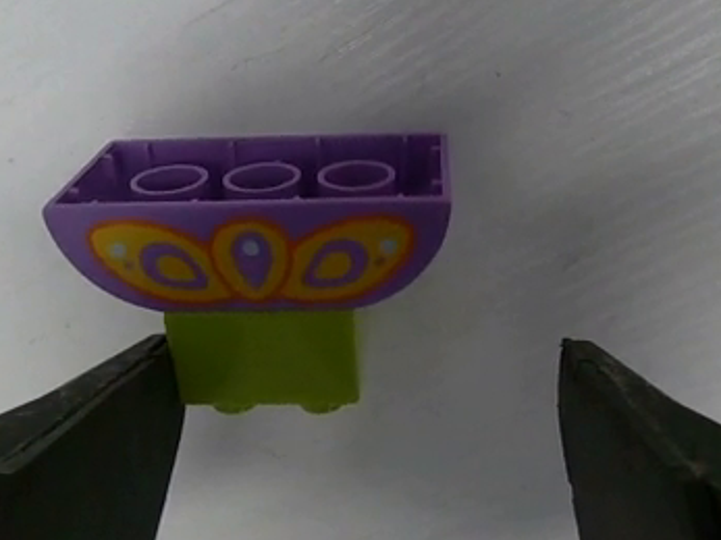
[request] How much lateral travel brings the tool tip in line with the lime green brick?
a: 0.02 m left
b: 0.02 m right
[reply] a
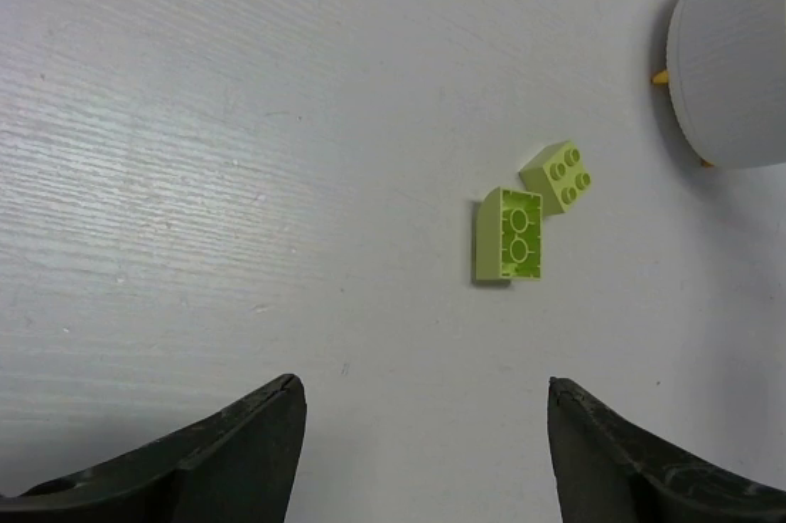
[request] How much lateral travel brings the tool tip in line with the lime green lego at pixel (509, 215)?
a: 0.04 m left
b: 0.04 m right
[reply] b
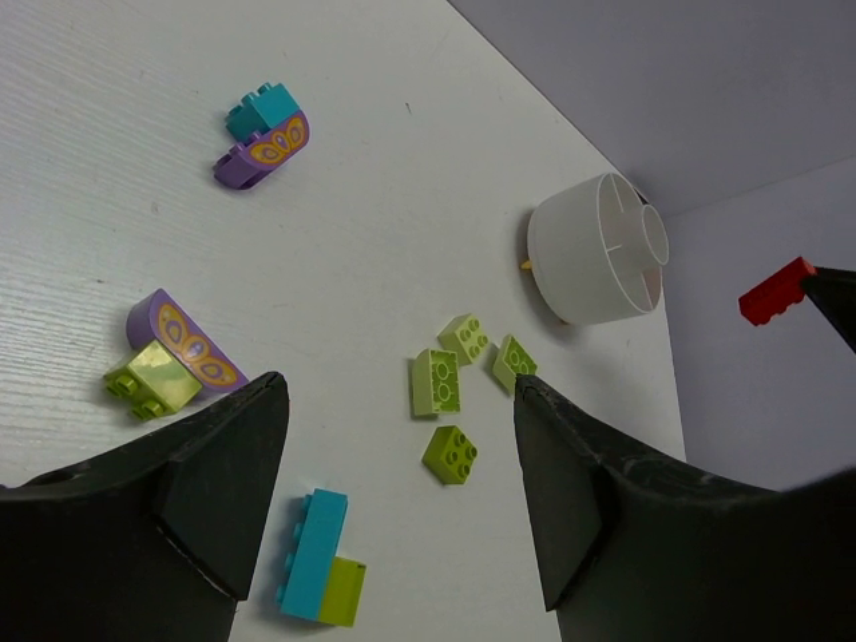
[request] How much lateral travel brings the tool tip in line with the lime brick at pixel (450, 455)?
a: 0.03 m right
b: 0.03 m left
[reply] a
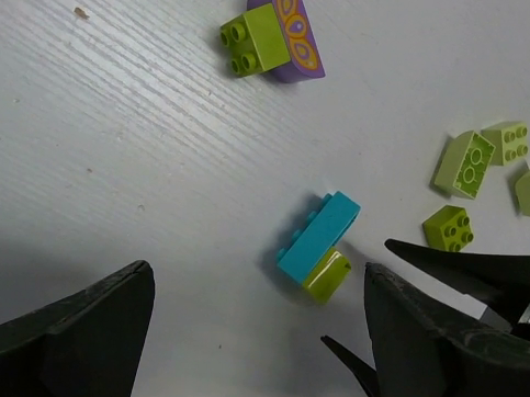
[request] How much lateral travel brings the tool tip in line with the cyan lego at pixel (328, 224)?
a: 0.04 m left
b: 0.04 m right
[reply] b
